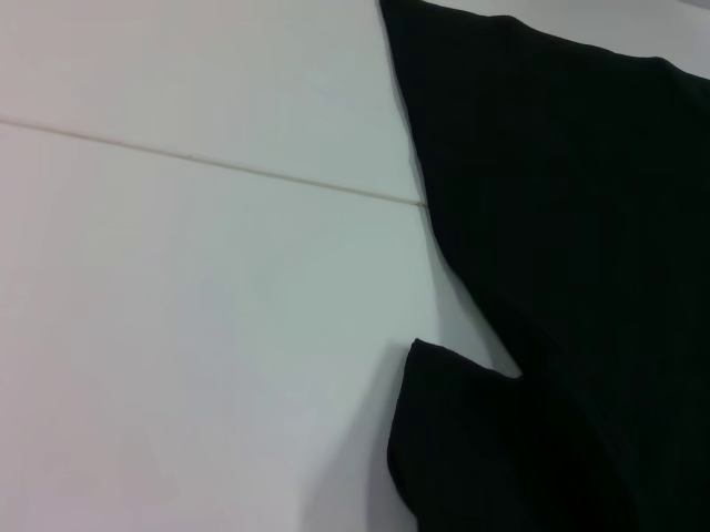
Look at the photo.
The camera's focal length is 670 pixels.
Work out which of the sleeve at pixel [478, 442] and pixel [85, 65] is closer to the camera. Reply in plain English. Going with the sleeve at pixel [478, 442].
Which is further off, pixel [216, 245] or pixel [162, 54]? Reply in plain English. Pixel [162, 54] is the farther one.
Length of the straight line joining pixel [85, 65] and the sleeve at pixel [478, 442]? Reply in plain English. Somewhere around 276 mm.
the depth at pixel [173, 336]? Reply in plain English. Its depth is about 248 mm.
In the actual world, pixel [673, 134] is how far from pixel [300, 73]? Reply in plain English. That's roughly 289 mm.
